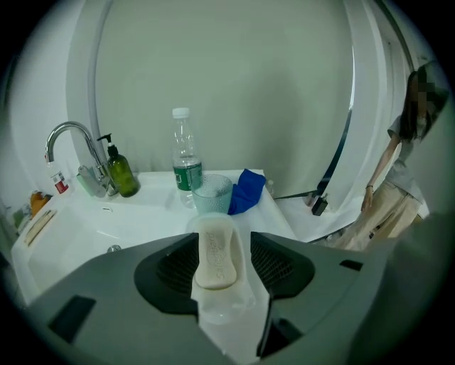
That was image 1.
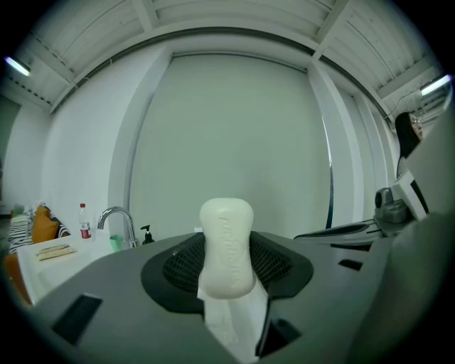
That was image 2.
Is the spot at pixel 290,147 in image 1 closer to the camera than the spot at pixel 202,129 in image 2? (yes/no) Yes
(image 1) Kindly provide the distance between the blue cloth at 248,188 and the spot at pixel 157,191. 287 millimetres
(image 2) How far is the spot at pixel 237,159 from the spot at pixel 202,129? 312 millimetres
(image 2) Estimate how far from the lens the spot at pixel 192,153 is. 655 millimetres
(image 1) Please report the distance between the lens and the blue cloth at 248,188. 304 millimetres
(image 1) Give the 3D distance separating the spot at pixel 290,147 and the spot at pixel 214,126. 429 millimetres
